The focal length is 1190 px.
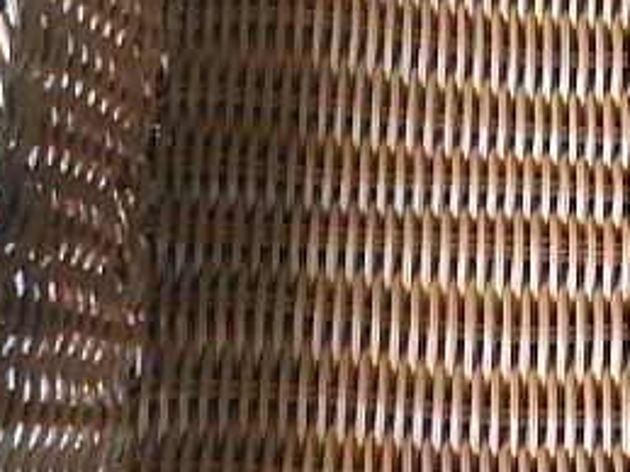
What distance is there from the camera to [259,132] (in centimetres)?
34.5

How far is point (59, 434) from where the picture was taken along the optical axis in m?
0.293

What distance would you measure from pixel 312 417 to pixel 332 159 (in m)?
0.073

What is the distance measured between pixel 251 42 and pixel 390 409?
11.7 centimetres

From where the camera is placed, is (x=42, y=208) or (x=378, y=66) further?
(x=378, y=66)

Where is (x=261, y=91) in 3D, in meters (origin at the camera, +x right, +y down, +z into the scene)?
(-0.015, -0.041, 0.350)

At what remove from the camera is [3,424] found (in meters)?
0.276

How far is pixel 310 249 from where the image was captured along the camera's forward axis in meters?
0.331

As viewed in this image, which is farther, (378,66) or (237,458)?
(378,66)

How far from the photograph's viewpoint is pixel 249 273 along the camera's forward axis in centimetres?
33.0

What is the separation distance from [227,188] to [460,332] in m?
0.077

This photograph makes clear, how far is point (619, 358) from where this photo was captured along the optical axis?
1.049 feet

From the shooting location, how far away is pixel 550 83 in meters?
0.347

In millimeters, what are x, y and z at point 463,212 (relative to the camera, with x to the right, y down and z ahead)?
(42, -7, 334)

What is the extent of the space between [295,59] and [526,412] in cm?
12.2

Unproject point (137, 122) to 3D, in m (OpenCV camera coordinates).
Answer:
(-0.048, -0.031, 0.339)

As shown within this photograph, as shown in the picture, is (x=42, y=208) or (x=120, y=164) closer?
(x=42, y=208)

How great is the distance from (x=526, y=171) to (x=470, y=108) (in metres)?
0.025

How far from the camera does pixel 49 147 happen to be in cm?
30.7

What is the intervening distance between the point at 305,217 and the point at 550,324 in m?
0.075

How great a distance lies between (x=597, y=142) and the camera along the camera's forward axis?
13.45 inches
